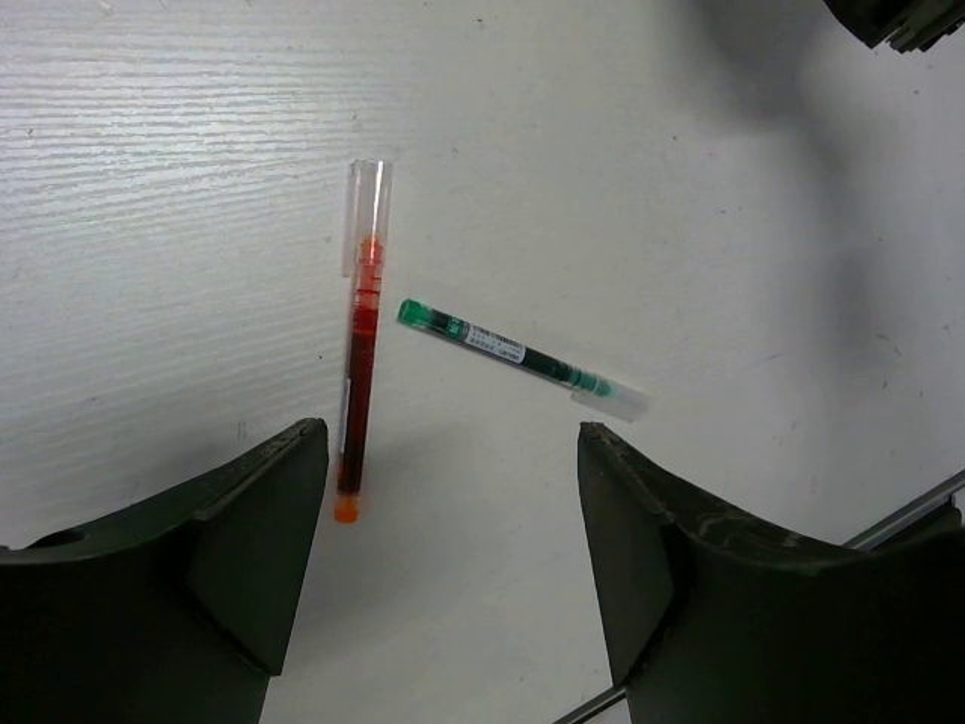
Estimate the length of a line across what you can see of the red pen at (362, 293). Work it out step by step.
Actual size ≈ 14.2 cm
Edge pixels: (347, 522), (371, 161)
Apparent size = √((371 − 347)² + (522 − 161)²) = 362 px
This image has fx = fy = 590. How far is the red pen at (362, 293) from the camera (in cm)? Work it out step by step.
Distance from the camera = focal length × actual size ÷ apparent size = 590 × 14.2 ÷ 362 = 23.1 cm
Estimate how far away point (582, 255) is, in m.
0.28
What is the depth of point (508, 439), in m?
0.27
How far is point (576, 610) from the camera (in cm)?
30.7
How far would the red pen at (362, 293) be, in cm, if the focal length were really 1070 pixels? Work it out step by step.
Distance from the camera = focal length × actual size ÷ apparent size = 1070 × 14.2 ÷ 362 = 42.0 cm
